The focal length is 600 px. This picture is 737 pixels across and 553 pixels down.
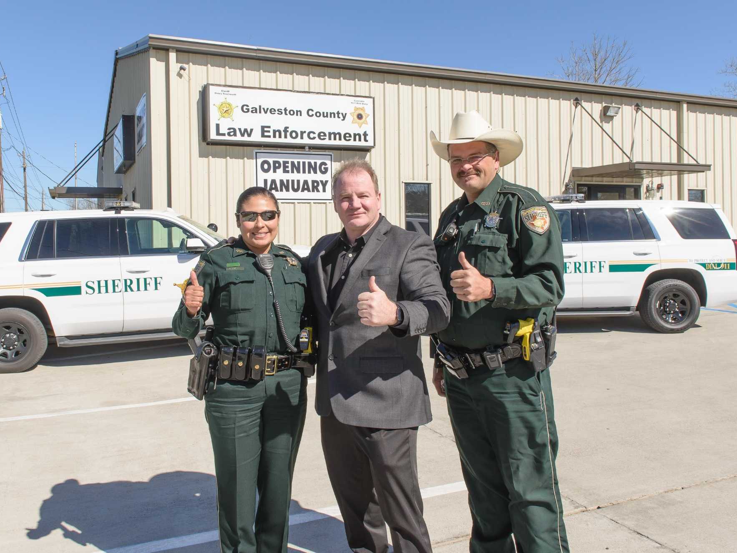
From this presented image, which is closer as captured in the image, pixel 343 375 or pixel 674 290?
pixel 343 375

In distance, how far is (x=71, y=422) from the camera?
5137 mm

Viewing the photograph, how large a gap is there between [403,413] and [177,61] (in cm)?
1000

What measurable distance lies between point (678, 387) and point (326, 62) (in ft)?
28.4

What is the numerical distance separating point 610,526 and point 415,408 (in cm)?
150

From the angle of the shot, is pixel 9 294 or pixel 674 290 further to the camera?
pixel 674 290

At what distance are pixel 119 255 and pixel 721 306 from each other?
969 cm

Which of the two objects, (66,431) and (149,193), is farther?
(149,193)

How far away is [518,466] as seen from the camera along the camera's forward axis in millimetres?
2371

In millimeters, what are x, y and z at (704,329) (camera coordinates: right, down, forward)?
(4930, 771, 8976)

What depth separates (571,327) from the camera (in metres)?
9.46

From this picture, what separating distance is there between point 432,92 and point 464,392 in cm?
1109

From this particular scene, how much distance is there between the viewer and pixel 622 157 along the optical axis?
14.7 m

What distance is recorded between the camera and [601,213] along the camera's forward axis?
28.6 feet

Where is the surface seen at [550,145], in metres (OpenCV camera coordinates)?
(4.14, -2.98, 13.86)

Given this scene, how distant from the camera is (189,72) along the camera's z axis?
10737 millimetres

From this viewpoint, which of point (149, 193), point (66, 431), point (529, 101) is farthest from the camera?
point (529, 101)

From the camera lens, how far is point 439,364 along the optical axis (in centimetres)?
281

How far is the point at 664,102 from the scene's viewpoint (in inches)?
594

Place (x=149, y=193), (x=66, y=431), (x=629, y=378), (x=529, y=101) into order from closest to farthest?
1. (x=66, y=431)
2. (x=629, y=378)
3. (x=149, y=193)
4. (x=529, y=101)

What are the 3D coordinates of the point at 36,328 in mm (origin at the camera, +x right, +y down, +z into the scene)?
(-3867, 607, 6922)

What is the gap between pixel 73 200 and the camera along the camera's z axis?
2682 inches

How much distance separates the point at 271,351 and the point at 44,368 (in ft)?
19.3
